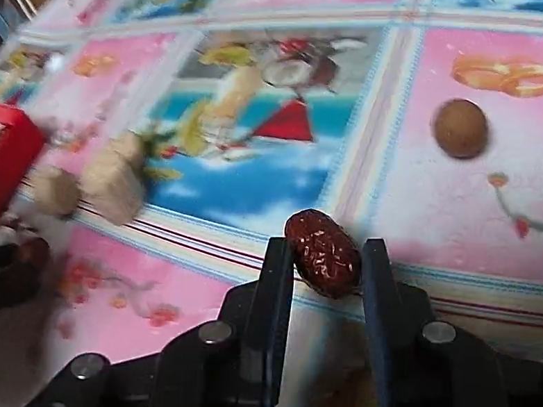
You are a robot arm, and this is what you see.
Q: Tell me how wide the round brown fruit is. (Unit: inches) Format: JSON
A: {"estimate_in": 0.9}
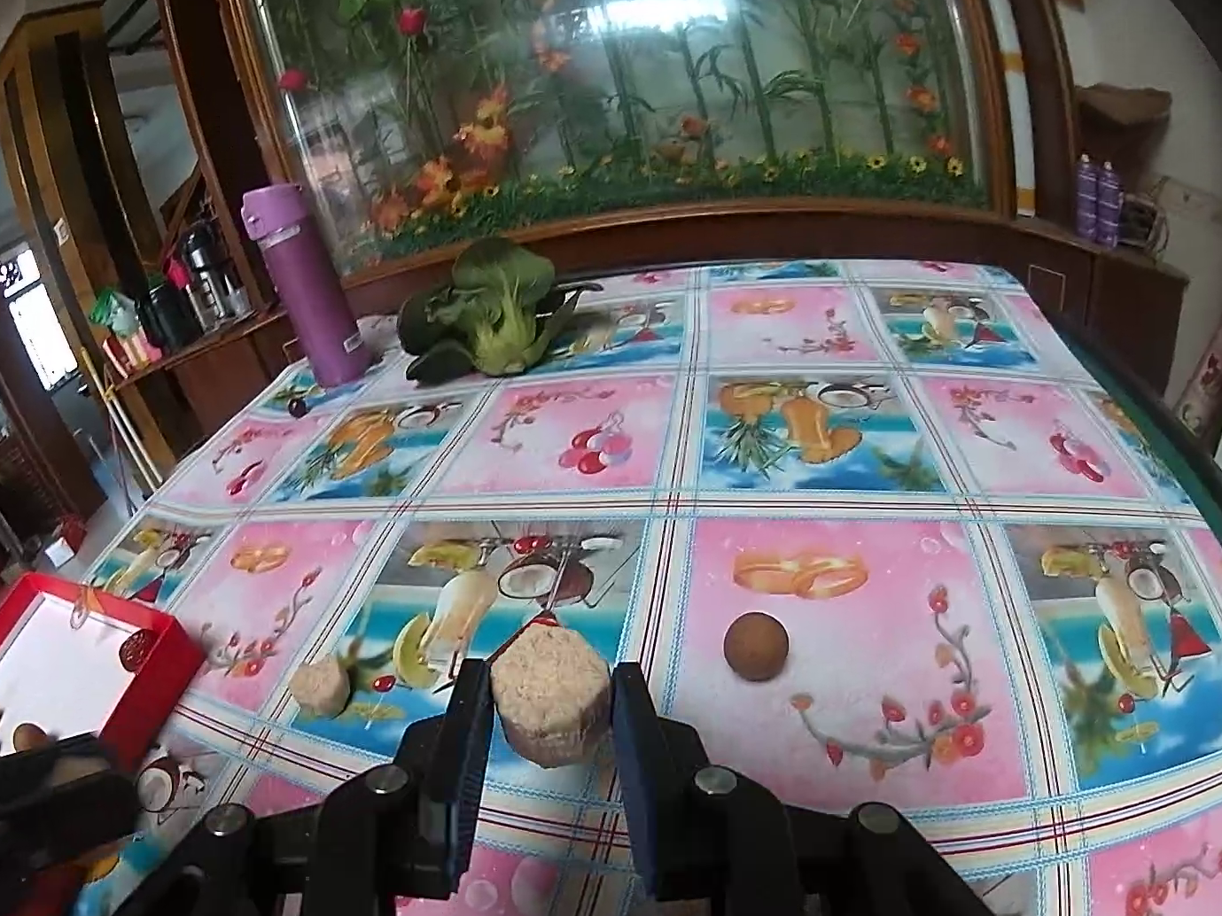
Q: Tell me how wide the larger tan chunk is. (Unit: inches) Format: JSON
A: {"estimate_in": 0.9}
